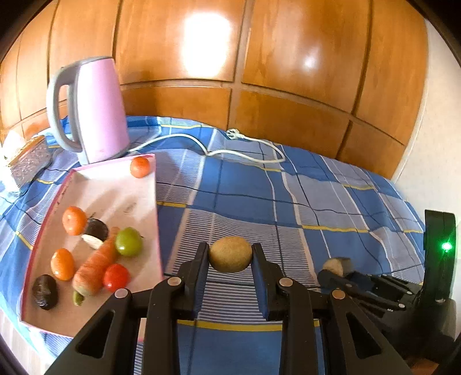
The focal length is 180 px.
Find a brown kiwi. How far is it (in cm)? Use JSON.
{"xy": [230, 254], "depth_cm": 10.5}
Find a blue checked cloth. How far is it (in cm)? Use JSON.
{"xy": [288, 184], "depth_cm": 34.1}
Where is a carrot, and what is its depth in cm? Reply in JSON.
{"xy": [95, 262], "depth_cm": 13.3}
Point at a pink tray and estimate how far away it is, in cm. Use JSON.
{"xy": [115, 190], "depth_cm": 25.4}
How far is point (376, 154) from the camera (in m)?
0.49
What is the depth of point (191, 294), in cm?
7.3
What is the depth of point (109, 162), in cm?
27.3
